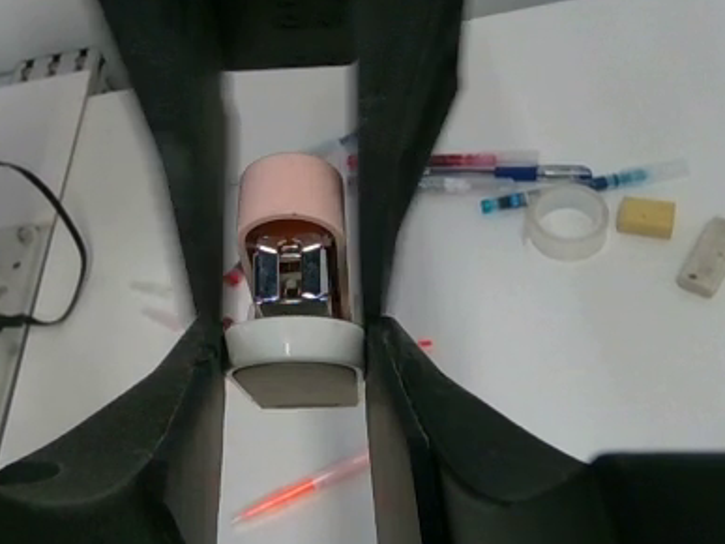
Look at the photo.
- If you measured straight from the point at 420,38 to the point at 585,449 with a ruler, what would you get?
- 328 millimetres
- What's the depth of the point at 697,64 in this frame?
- 567 millimetres
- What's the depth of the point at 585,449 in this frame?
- 410 millimetres
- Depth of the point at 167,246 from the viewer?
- 543 millimetres
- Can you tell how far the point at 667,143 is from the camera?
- 526 millimetres
